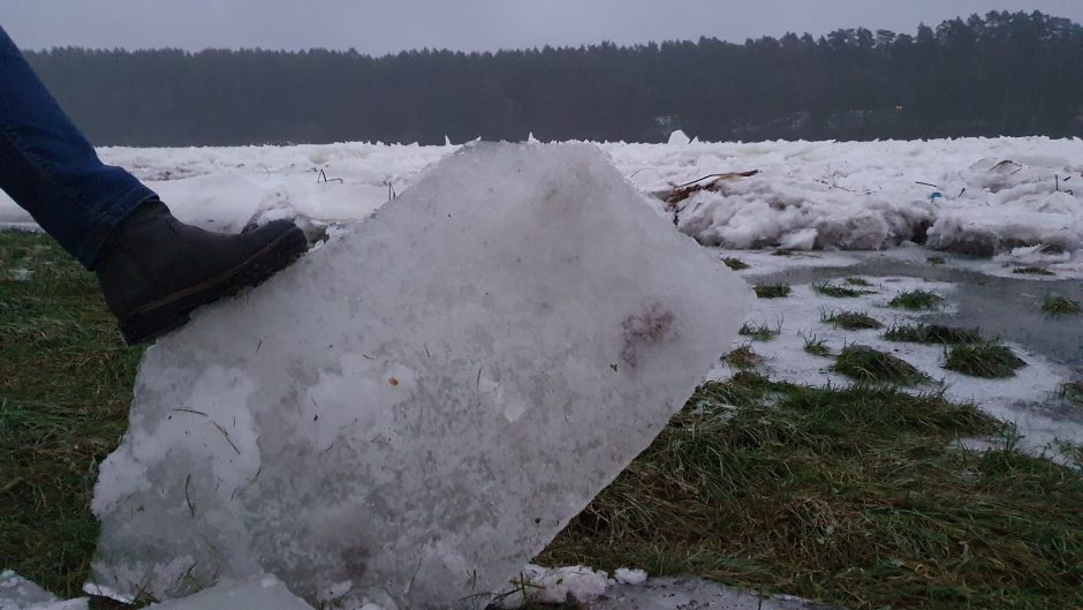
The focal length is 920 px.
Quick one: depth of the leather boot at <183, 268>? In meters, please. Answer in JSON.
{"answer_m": 1.26}

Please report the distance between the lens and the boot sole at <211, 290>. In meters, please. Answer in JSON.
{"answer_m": 1.28}

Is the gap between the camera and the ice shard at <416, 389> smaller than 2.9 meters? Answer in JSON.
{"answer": true}

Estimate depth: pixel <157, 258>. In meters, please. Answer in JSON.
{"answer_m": 1.26}

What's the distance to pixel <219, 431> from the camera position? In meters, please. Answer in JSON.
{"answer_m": 1.25}

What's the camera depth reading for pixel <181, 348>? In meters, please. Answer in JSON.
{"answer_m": 1.30}

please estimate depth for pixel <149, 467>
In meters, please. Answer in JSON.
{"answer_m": 1.26}

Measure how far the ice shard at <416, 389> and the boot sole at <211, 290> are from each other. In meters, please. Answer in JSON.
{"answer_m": 0.32}

